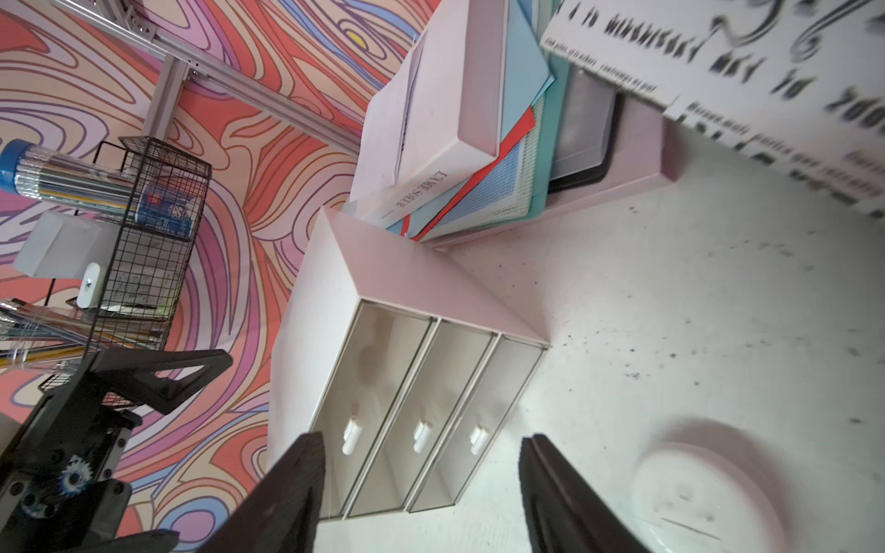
The distance from the fingertips to the drawer seen at (514, 355) is 12.9 centimetres.
